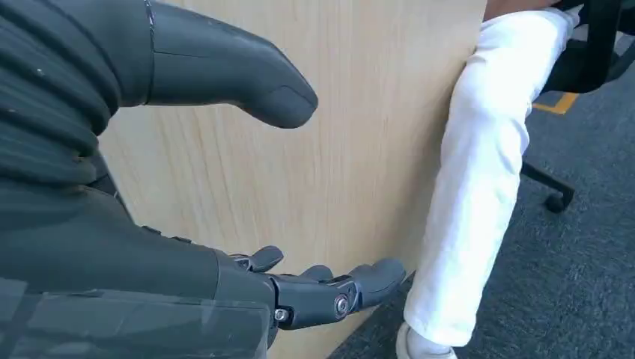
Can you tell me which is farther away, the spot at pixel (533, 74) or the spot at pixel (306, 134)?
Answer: spot at pixel (533, 74)
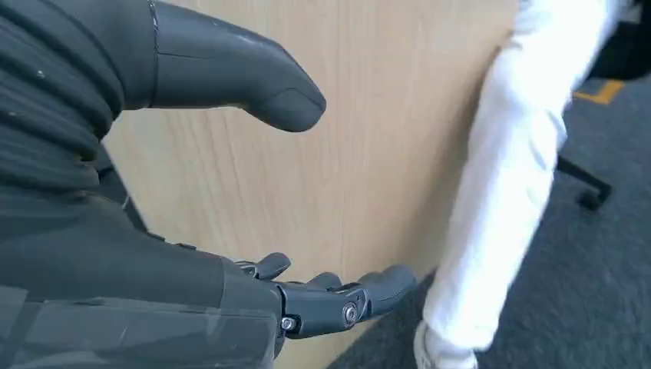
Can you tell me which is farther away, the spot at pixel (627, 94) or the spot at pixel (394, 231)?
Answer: spot at pixel (627, 94)
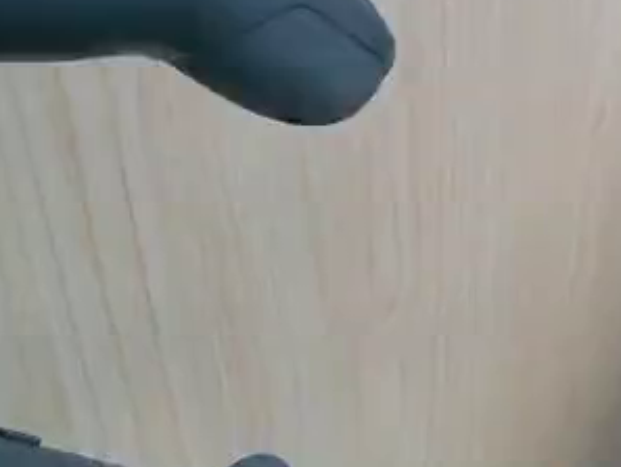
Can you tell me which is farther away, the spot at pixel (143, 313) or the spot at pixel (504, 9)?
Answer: spot at pixel (504, 9)
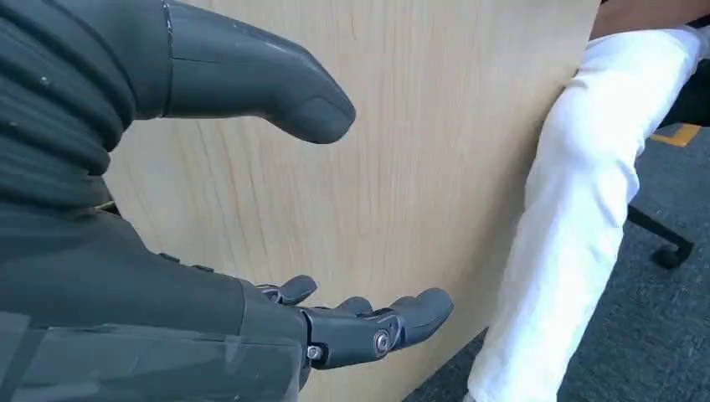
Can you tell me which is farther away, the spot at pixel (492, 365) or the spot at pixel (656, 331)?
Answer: spot at pixel (656, 331)
